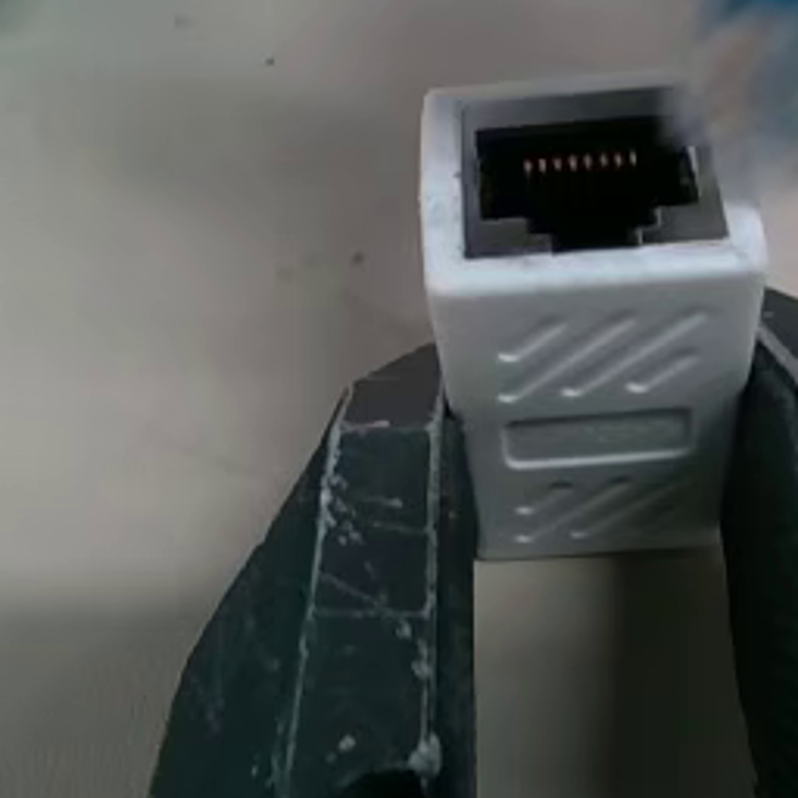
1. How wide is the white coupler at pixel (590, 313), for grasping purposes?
2.0 cm
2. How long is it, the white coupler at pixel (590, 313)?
3.5 cm
